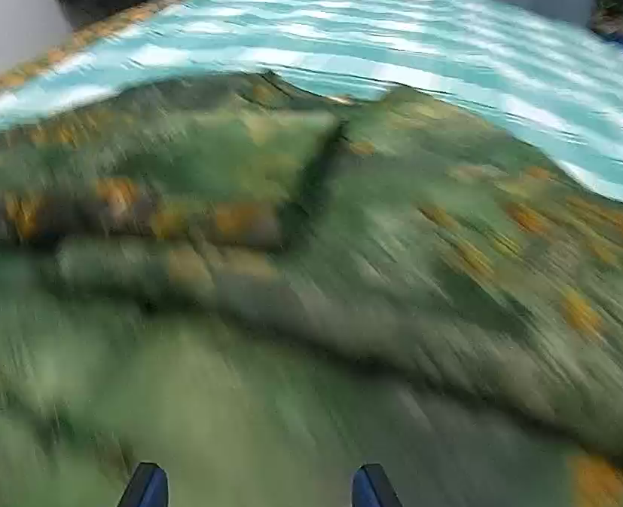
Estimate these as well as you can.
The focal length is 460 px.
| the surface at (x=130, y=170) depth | 0.264 m |
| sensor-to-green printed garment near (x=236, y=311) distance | 0.199 m |
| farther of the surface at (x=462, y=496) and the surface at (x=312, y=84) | the surface at (x=312, y=84) |
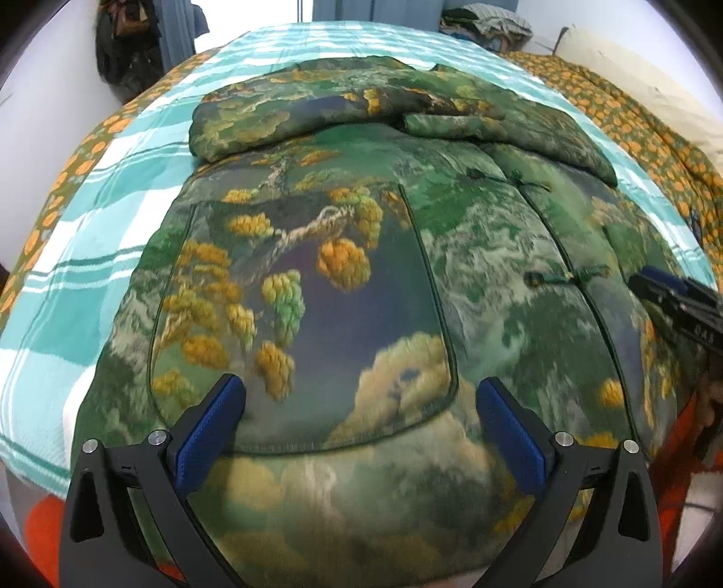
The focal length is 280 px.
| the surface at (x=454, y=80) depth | 0.243 m |
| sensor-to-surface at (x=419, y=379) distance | 0.099 m |
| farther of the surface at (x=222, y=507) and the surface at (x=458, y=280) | the surface at (x=458, y=280) |
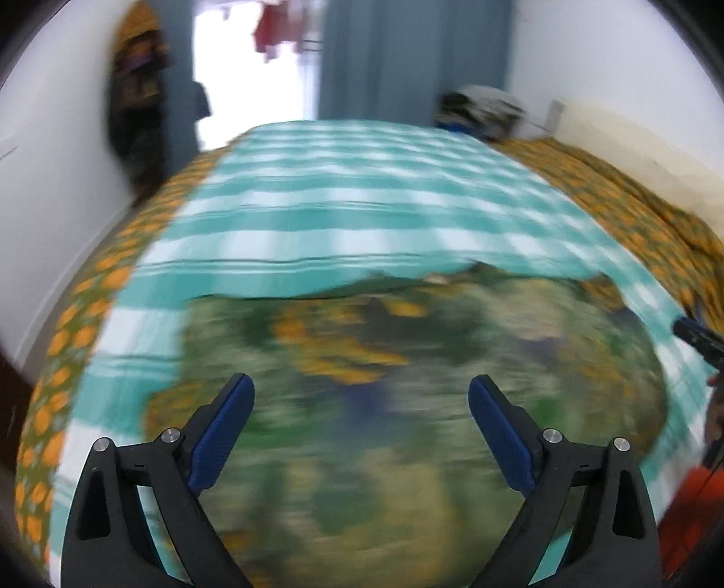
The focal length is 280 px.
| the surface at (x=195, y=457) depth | 0.062 m |
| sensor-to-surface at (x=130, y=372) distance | 0.217 m |
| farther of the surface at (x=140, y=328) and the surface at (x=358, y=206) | the surface at (x=358, y=206) |
